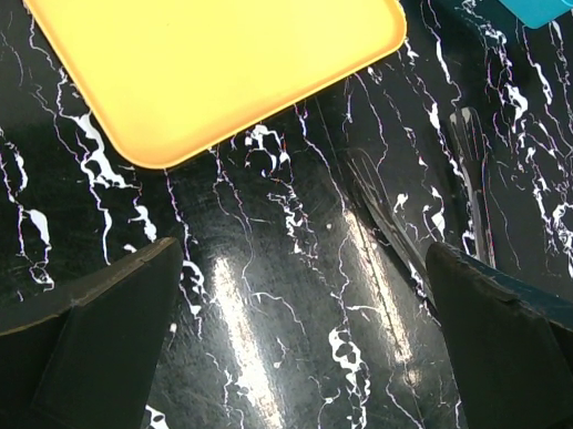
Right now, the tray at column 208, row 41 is 28.2 cm from the gripper tips.
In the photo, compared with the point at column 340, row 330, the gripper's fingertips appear higher.
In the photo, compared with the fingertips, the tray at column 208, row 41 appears higher.
